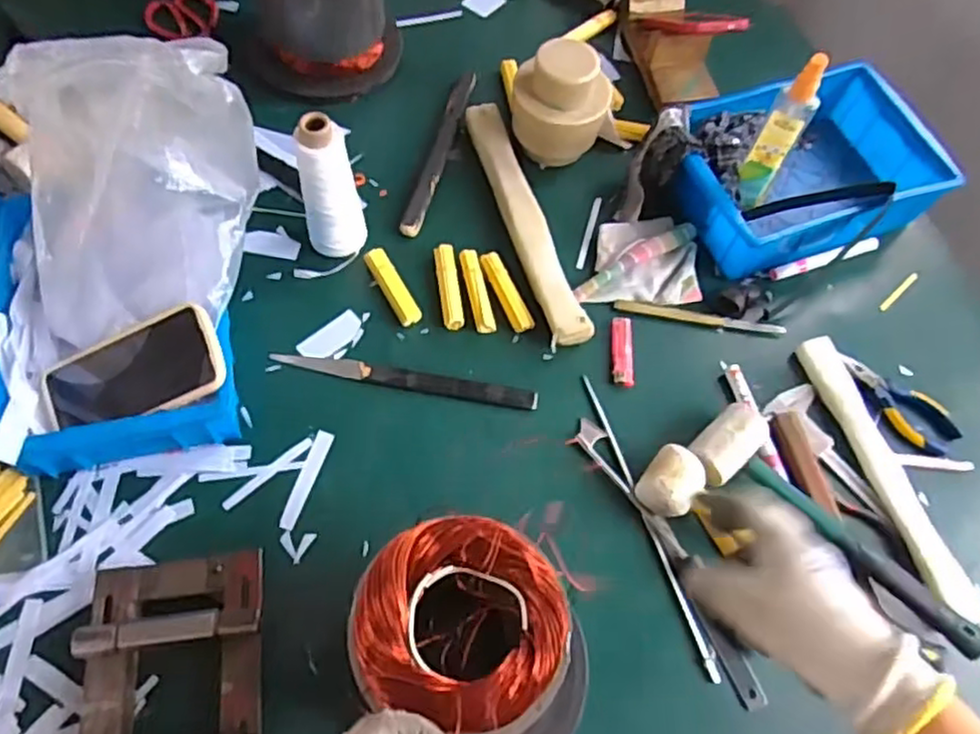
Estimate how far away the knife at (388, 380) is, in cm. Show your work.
Edges: (268, 356), (537, 402)
Real span across the view: about 27.6 cm
Apparent span = sqrt((537 - 268)^2 + (402 - 356)^2) = 273 px
Focal length: about 700 px
Distance = focal length * real span / apparent span = 700 * 27.6 / 273 = 70.8 cm
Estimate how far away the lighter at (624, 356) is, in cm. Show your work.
Edges: (621, 317), (622, 386)
Real span across the view: about 7.4 cm
Apparent span = sqrt((622 - 621)^2 + (386 - 317)^2) = 69 px
Distance = focal length * real span / apparent span = 700 * 7.4 / 69 = 75.1 cm
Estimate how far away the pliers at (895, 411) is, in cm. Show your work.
Edges: (842, 354), (959, 439)
Real span across the view: about 15.1 cm
Apparent span = sqrt((959 - 842)^2 + (439 - 354)^2) = 145 px
Distance = focal length * real span / apparent span = 700 * 15.1 / 145 = 72.9 cm
